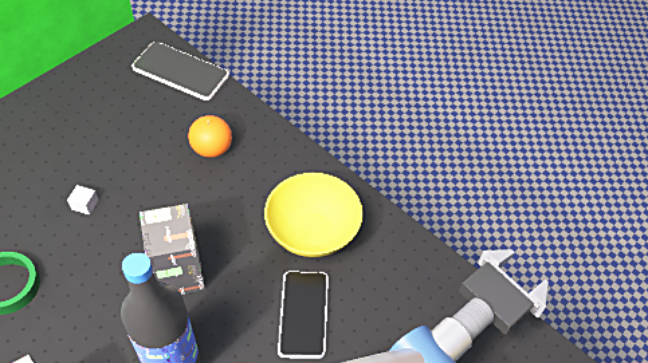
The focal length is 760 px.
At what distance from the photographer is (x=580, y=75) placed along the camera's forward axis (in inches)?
95.37

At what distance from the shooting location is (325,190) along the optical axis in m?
1.272

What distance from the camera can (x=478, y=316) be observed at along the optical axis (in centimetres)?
105.1

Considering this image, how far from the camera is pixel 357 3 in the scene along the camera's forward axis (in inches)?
101.23

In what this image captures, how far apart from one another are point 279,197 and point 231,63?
1.223 m

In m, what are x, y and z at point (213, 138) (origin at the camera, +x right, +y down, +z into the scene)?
(-0.180, -0.070, 1.293)

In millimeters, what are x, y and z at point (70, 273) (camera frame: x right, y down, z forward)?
(-382, 142, 1207)

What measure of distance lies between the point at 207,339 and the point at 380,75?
140.7cm

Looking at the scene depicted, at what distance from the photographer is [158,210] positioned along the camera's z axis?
44.26 inches

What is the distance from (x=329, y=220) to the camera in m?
1.269

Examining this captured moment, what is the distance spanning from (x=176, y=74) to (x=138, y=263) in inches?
24.74

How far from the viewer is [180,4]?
8.303 feet

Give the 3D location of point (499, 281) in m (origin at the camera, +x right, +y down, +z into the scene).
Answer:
(0.258, 0.148, 1.094)

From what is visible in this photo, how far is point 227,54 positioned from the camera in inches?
95.08

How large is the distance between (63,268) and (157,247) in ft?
0.687

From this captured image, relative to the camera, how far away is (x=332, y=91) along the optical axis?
2343mm
